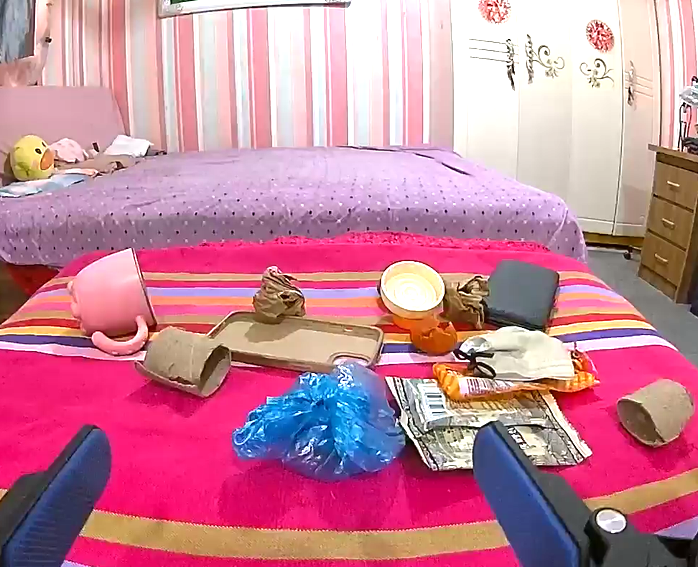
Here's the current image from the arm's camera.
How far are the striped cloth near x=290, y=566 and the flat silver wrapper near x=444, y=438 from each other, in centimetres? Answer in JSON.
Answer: {"result_cm": 12.2}
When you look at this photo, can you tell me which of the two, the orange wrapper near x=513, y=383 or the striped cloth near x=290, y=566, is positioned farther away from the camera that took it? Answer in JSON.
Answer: {"result": "orange wrapper"}
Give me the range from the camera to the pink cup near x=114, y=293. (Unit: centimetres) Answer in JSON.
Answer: {"result_cm": 35.0}
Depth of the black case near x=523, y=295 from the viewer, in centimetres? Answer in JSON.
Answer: {"result_cm": 44.9}
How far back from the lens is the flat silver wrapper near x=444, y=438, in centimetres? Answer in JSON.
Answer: {"result_cm": 25.7}
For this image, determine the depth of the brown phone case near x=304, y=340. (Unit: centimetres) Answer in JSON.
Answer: {"result_cm": 38.6}
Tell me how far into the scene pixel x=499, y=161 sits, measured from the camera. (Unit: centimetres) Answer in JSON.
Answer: {"result_cm": 245.0}
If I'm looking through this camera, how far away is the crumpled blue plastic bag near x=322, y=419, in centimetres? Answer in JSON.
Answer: {"result_cm": 23.5}
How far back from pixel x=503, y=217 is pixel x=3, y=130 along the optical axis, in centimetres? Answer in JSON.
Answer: {"result_cm": 35.4}
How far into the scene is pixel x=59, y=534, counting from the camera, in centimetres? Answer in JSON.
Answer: {"result_cm": 6.6}
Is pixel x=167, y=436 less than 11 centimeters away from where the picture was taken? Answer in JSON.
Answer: {"result": false}
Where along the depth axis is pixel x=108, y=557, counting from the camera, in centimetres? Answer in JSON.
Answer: {"result_cm": 16.5}
